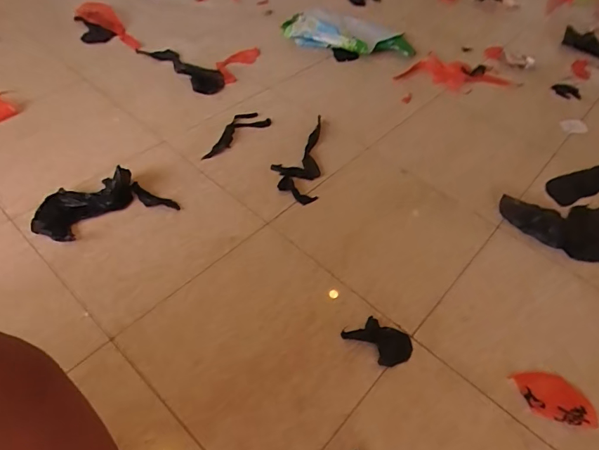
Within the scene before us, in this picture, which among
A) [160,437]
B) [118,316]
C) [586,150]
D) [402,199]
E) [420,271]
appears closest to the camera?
[160,437]

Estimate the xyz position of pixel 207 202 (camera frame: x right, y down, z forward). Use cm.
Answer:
(-15.2, -3.8, 67.8)

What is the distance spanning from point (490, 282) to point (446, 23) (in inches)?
30.34

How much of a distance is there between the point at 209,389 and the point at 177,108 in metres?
0.55

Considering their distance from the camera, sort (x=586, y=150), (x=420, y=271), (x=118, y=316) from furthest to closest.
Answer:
(x=586, y=150) > (x=420, y=271) > (x=118, y=316)

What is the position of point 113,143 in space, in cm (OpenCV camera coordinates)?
(-32.7, -14.4, 72.4)

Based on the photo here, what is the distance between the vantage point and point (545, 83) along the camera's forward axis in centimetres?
90.8

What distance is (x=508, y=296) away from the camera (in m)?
0.60

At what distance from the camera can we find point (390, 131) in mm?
800

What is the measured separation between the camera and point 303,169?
0.73 m

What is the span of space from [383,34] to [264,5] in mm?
346

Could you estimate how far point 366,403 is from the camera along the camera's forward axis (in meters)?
0.50

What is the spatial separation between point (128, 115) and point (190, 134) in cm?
15.8

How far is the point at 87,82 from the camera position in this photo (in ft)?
2.77

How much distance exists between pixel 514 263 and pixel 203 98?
654 millimetres

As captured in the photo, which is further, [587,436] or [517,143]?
[517,143]

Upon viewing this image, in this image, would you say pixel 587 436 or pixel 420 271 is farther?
pixel 420 271

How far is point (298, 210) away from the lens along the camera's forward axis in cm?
67.9

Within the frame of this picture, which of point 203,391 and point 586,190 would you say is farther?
point 586,190

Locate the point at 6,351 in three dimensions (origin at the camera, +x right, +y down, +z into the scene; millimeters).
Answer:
(-167, 72, 234)

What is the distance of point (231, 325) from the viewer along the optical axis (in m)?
0.55

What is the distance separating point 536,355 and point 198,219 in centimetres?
51.8

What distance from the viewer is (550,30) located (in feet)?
3.34
